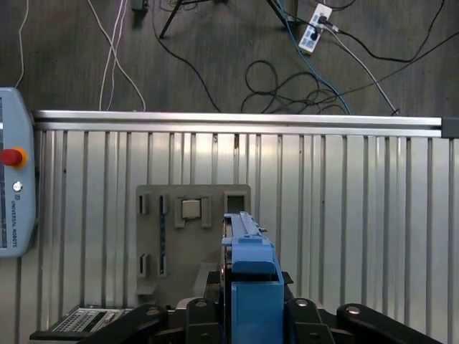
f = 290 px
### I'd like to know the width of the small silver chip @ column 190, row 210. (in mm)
33 mm

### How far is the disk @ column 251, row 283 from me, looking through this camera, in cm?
11.7 cm

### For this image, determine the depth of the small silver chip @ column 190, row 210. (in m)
0.506 m

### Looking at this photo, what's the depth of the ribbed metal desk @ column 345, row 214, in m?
0.523 m

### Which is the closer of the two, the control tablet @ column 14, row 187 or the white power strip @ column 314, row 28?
the control tablet

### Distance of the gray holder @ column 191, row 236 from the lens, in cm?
51.4 cm

